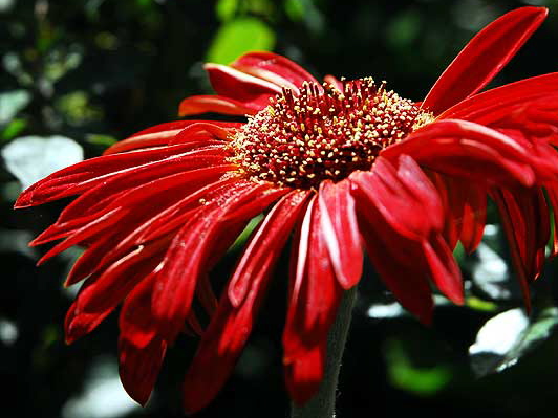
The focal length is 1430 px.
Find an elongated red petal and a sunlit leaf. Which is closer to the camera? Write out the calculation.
Elongated red petal: at (243, 306), depth ≈ 20.0 cm
Sunlit leaf: at (510, 338), depth ≈ 25.2 cm
Depths: 20.0 < 25.2
Answer: elongated red petal
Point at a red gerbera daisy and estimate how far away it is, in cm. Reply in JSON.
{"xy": [325, 196], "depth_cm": 21.5}
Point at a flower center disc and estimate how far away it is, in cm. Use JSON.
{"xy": [325, 132], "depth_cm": 24.2}
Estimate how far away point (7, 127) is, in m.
0.27
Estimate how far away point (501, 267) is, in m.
0.27
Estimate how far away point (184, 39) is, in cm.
31.0
